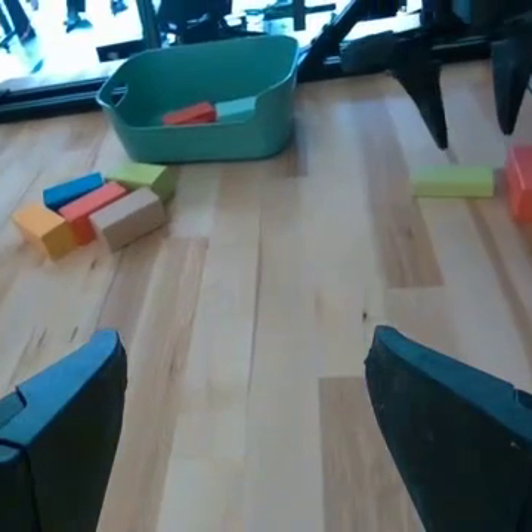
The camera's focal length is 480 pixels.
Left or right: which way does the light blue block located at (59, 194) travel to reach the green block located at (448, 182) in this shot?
right
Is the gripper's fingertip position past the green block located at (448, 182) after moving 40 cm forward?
yes
